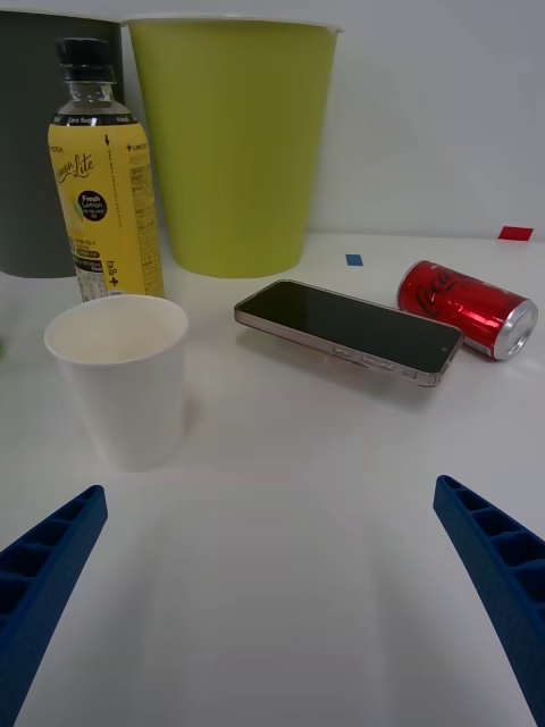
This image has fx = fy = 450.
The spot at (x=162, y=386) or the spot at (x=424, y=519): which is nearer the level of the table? spot at (x=424, y=519)
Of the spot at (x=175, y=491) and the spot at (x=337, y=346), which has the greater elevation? spot at (x=337, y=346)
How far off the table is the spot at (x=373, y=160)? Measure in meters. 0.097
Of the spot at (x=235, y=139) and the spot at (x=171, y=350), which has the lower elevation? spot at (x=171, y=350)
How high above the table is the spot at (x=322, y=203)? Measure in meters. 0.039
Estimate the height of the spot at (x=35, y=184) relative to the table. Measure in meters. 0.099
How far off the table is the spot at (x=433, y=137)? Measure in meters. 0.128
